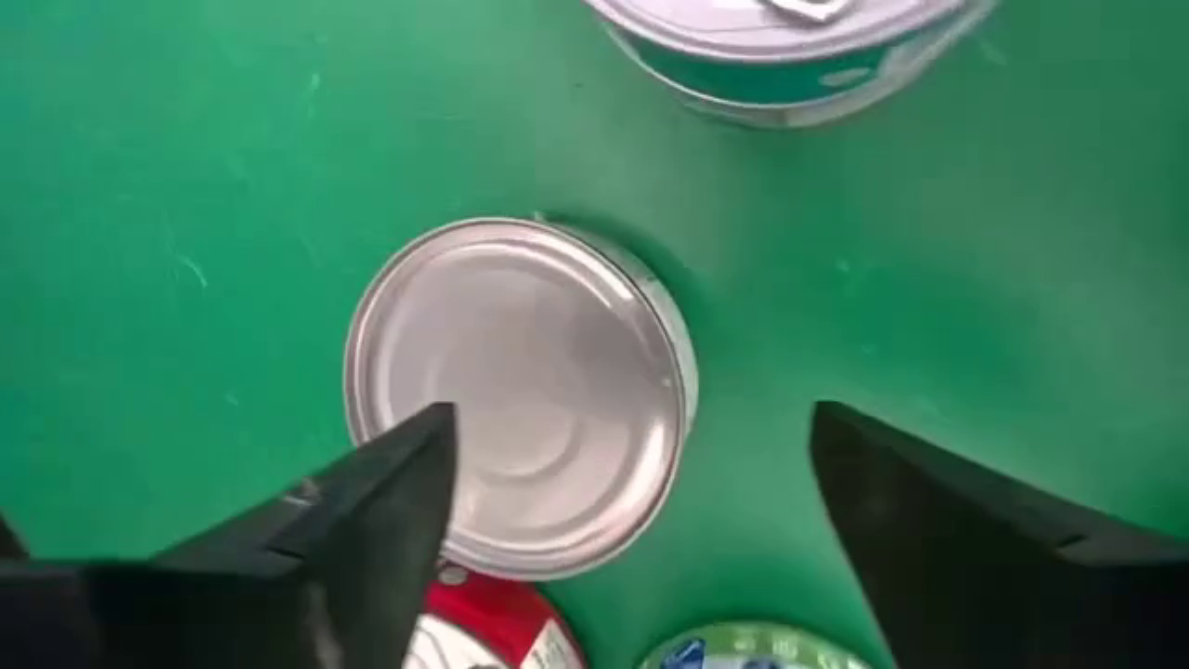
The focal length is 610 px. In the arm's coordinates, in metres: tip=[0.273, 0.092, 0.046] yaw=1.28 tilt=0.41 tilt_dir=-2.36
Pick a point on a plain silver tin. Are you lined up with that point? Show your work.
Plain silver tin: pixel (519, 394)
Spot straight below the gripper: (674, 404)
Error right in the picture ≈ -0.036 m
Error up in the picture ≈ -0.001 m
Picture right, in the arm's axes = (cos(yaw), sin(yaw)) = (cos(1.28), sin(1.28)) = (0.287, 0.958)
Picture up, in the arm's axes = (-sin(yaw), cos(yaw)) = (-0.958, 0.287)
Move = error right × picture right + error up × picture up = -0.036 × (0.287, 0.958) + (-0.001) × (-0.958, 0.287) = (-0.009, -0.035) m
Goal = tip + move = (0.273, 0.092) + (-0.009, -0.035) = (0.264, 0.057) m
Length of the move = √((-0.009)² + (-0.035)²) = 0.036 m
Lined up (within 0.02 m)? 0.036 ≥ 0.02, so no
